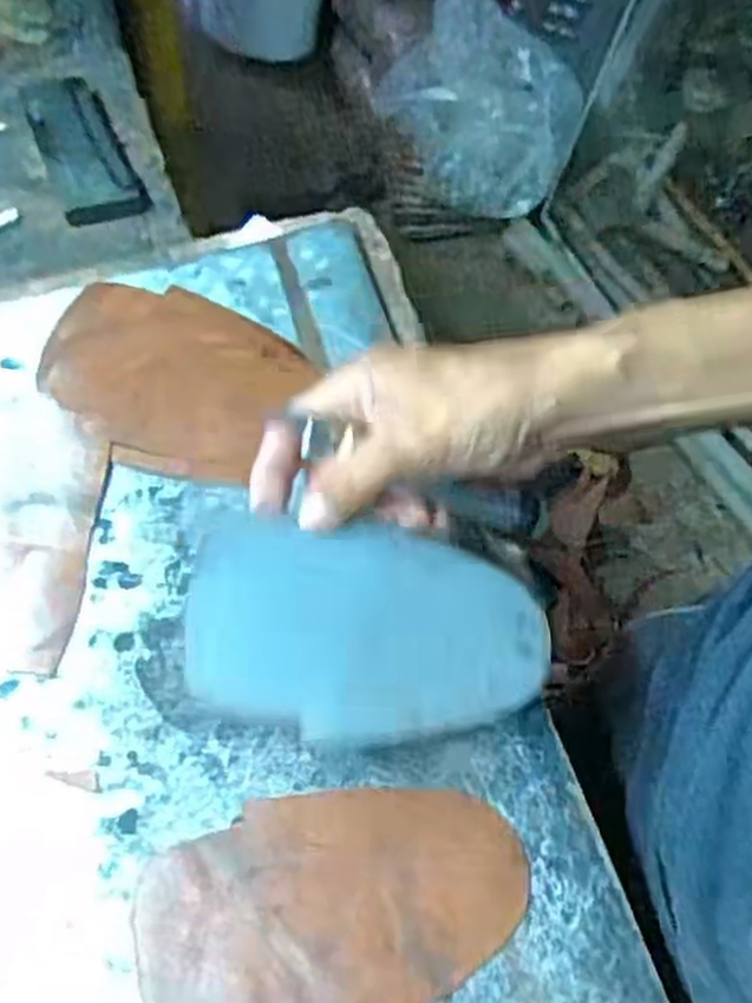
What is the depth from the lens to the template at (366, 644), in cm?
39.4
